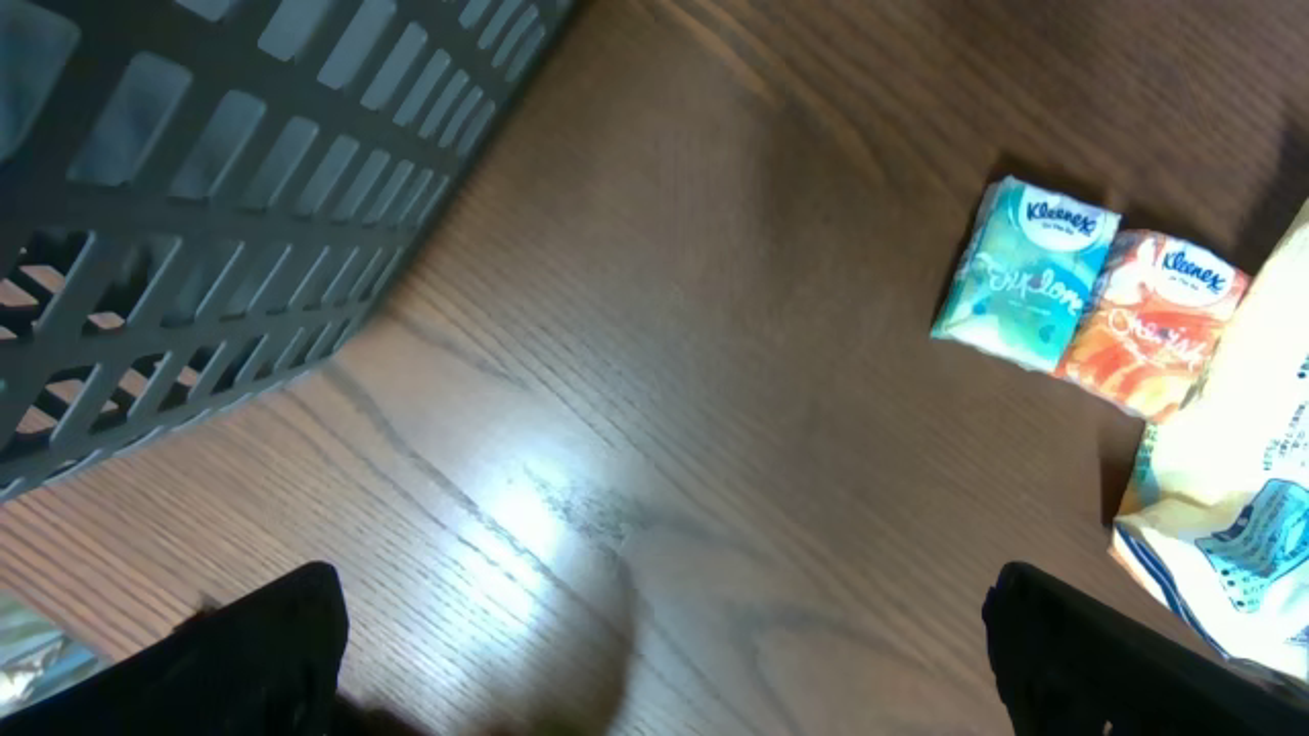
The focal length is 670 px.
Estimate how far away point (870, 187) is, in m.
0.31
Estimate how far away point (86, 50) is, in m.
0.11
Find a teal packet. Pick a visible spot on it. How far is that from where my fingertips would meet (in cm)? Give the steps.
Where the fingertips would meet: pixel (651, 604), depth ≈ 9.5 cm
Teal packet: pixel (1044, 236), depth ≈ 28.1 cm
Ahead = object depth − fingertip depth = 28.1 − 9.5 = 18.6 cm
Right of the fingertips ≈ 16.6 cm
Down from the fingertips ≈ -9.1 cm
Straight-line distance = √(ahead² + right² + down²) = √(18.6² + 16.6² + (-9.1)²) = 26.5 cm
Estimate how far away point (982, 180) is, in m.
0.31
